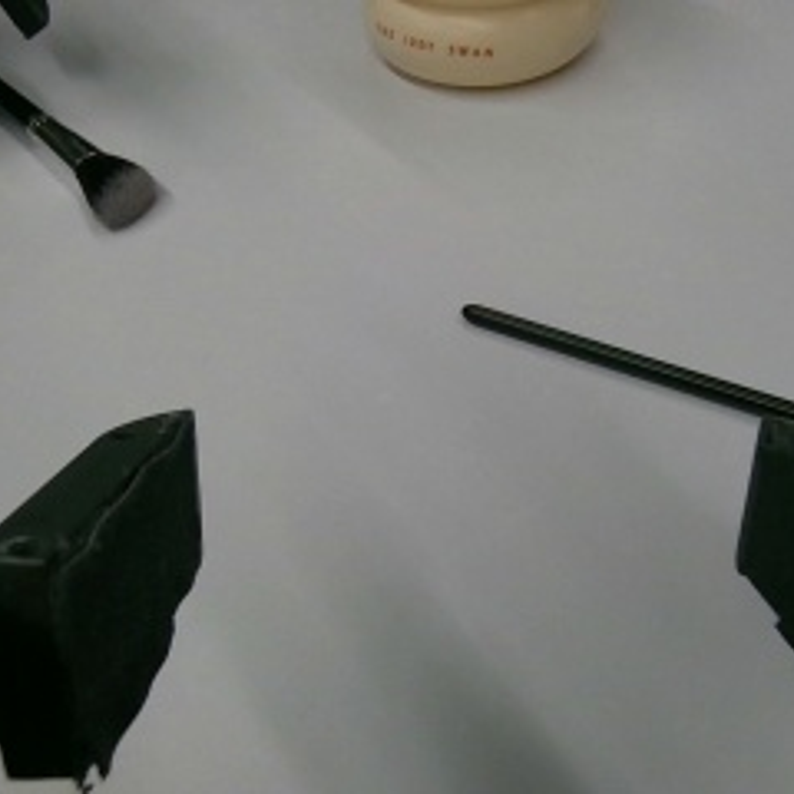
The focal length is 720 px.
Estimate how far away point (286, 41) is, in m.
0.34
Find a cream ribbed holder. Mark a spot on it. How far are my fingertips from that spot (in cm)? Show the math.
Where the fingertips would meet: pixel (456, 438), depth ≈ 11.2 cm
Cream ribbed holder: pixel (461, 41), depth ≈ 27.5 cm
Ahead = object depth − fingertip depth = 27.5 − 11.2 = 16.3 cm
Right of the fingertips ≈ 1.5 cm
Down from the fingertips ≈ -14.3 cm
Total distance = √(ahead² + right² + down²) = √(16.3² + 1.5² + (-14.3)²) = 21.7 cm
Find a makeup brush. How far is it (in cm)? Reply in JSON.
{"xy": [114, 180], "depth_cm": 26.0}
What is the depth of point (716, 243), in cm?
23.2
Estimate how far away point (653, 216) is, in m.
0.24
